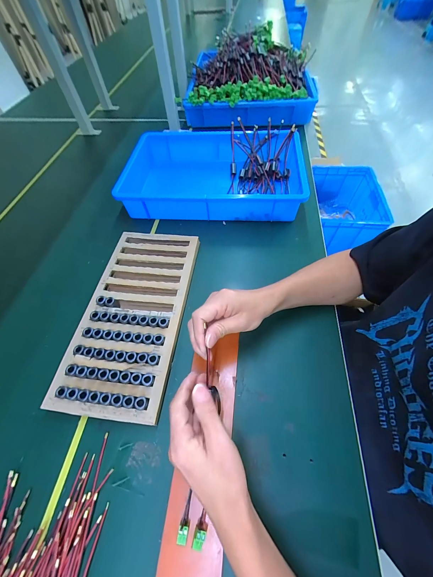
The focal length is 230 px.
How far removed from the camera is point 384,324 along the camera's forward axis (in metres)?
0.321

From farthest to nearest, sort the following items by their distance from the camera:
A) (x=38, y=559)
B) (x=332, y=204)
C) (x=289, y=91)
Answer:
(x=332, y=204), (x=289, y=91), (x=38, y=559)

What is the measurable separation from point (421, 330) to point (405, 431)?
12.3cm

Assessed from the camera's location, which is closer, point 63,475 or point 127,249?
point 63,475

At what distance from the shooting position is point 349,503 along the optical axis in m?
0.280

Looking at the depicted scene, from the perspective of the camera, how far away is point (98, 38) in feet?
6.140

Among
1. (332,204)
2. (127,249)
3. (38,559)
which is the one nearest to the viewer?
(38,559)

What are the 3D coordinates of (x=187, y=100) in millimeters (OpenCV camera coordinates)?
(-81, -535, 657)

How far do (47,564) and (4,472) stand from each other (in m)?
0.126

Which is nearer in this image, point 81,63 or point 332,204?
point 81,63

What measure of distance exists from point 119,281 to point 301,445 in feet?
1.313

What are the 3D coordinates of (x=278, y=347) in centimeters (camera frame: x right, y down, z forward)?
(10.9, 10.3, 40.7)

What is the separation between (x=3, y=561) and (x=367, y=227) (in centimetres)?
118.5

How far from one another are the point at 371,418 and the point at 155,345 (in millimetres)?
340

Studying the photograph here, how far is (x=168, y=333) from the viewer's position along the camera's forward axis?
0.391 metres

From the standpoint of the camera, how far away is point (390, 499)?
27.6 cm

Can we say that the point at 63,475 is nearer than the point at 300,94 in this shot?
Yes

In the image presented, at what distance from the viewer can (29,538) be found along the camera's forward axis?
0.276m

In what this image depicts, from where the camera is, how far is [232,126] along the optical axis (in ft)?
1.911

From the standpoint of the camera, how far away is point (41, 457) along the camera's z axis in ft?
1.056

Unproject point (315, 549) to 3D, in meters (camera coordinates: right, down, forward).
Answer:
(0.110, 0.290, 0.257)

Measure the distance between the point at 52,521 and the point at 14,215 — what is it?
738 millimetres

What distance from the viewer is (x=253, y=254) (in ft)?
1.712
